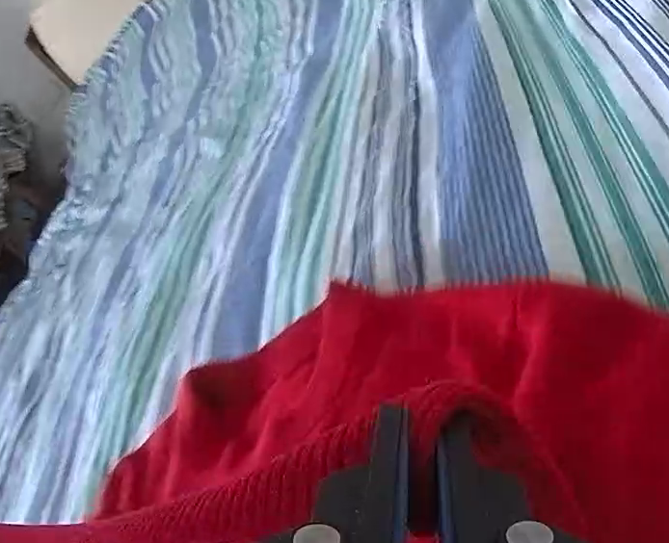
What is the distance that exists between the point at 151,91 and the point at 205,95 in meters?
0.335

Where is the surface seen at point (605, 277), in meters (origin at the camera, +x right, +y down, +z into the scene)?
(0.106, 0.003, 0.215)

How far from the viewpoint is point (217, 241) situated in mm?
530

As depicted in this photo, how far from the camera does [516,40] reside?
37.4 cm

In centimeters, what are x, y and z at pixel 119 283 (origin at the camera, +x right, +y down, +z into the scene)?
(-26.8, 1.5, 70.4)

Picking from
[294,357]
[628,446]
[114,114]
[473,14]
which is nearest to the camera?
[628,446]

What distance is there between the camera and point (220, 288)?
457 mm

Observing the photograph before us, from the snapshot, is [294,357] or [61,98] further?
[61,98]

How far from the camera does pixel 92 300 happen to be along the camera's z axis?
75.1cm

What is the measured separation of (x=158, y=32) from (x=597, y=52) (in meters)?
1.286

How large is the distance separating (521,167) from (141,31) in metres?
1.401

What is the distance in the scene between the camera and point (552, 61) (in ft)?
1.075

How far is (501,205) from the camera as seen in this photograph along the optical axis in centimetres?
28.1

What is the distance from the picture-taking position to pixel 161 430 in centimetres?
37.4

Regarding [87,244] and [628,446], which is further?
[87,244]

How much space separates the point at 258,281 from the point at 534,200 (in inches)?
8.44

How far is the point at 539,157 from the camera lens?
28.4 centimetres

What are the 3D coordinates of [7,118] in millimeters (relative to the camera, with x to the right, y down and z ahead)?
(-1306, -587, 2033)

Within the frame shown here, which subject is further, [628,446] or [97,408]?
[97,408]

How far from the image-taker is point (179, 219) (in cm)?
67.6

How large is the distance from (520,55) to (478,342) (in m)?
0.221

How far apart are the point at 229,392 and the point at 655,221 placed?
9.75 inches

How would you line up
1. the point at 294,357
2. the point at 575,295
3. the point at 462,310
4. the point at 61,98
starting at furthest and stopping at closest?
the point at 61,98 → the point at 294,357 → the point at 462,310 → the point at 575,295
